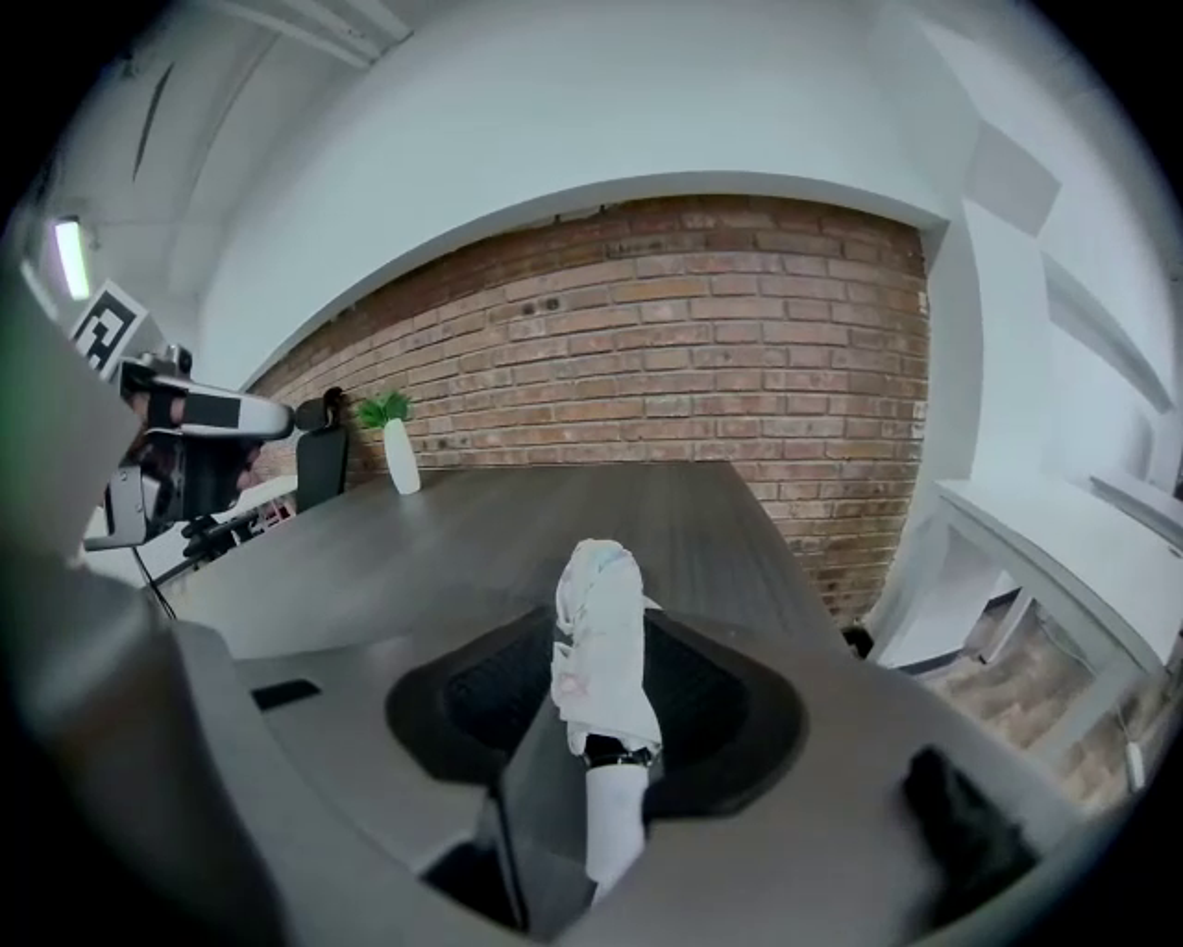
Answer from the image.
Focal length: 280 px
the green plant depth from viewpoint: 62.1 centimetres
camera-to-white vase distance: 67.9 centimetres
